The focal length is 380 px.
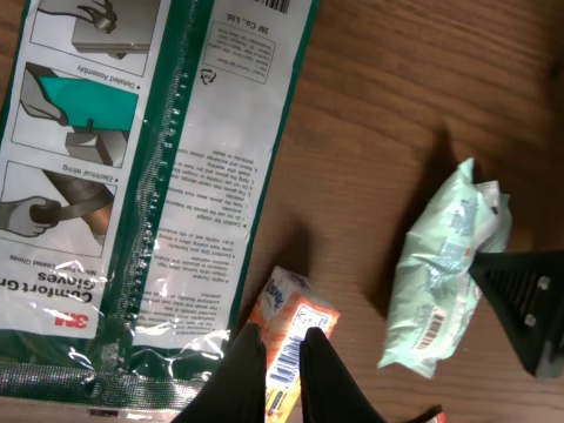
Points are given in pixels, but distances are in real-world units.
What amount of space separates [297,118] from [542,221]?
19.9 cm

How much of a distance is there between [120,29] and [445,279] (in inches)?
8.90

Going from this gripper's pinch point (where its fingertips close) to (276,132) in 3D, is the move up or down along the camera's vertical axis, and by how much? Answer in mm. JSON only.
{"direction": "up", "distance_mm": 78}

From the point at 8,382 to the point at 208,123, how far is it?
0.175m

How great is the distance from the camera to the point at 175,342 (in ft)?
0.719

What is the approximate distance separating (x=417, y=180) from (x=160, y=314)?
0.584ft

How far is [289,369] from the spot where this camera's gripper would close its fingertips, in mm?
106

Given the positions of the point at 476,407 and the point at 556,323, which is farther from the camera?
the point at 476,407

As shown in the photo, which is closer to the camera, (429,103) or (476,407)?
(429,103)

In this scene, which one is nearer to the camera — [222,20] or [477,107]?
[222,20]

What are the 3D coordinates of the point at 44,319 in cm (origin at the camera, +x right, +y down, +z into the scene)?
(-12.4, 5.6, 19.9)

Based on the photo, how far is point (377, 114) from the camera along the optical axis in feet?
0.772

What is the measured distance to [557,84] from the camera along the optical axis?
0.261 m

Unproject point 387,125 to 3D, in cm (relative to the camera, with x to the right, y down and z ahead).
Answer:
(6.6, -5.4, 23.8)

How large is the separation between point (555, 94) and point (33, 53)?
0.318m

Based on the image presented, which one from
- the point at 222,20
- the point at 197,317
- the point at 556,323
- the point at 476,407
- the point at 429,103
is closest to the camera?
the point at 556,323

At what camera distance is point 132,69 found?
189 mm

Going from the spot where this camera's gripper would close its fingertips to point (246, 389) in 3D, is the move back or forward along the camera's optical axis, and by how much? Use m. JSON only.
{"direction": "back", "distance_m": 0.030}

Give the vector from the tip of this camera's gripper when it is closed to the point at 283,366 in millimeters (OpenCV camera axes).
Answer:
(1, 43, 94)

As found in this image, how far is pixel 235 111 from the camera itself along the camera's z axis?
0.674ft

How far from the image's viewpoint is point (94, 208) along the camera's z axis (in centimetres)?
19.5

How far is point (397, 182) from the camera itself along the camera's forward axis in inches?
9.65

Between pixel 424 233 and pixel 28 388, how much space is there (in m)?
0.240

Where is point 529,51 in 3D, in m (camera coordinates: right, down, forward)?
(0.166, -0.108, 0.252)

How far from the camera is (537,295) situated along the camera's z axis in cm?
18.6

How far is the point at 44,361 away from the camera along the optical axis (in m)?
0.205

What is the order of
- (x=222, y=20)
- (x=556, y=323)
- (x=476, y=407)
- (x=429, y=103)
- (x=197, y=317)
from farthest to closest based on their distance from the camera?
(x=476, y=407) → (x=429, y=103) → (x=197, y=317) → (x=222, y=20) → (x=556, y=323)
